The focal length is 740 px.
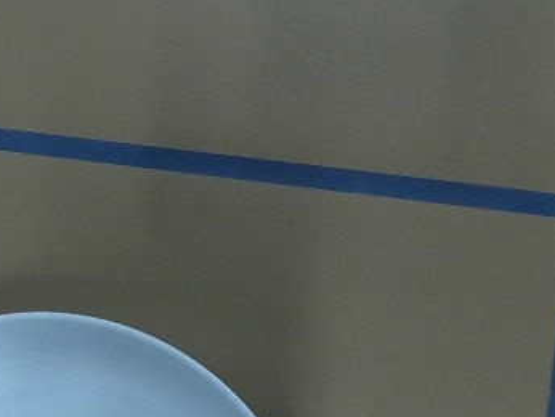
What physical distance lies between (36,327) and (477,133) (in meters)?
0.202

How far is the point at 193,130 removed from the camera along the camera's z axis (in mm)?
327

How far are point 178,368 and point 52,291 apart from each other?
74 mm

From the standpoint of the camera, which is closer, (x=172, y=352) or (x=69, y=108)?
(x=172, y=352)

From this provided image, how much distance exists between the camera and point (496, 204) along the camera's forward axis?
317 millimetres

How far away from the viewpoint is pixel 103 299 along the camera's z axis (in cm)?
32.5

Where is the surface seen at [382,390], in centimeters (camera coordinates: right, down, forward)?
(4.5, 7.8, 31.6)

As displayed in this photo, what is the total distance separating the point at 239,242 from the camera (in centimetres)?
32.3

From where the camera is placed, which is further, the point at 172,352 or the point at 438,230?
the point at 438,230

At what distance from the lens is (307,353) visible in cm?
31.9

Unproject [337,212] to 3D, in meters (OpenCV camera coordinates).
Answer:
(0.026, 0.002, 0.321)

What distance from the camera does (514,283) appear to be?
0.316 m

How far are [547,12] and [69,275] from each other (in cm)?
23.5

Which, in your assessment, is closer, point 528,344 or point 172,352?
point 172,352

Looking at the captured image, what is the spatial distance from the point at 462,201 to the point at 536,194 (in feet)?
0.101

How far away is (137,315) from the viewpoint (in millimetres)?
324

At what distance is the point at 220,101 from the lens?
32.7cm

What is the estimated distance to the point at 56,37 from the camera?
33.2 cm

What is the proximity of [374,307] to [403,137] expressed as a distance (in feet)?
0.243

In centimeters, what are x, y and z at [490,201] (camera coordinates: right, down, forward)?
(9.0, -0.3, 31.8)

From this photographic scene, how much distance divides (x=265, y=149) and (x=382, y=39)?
0.069 m
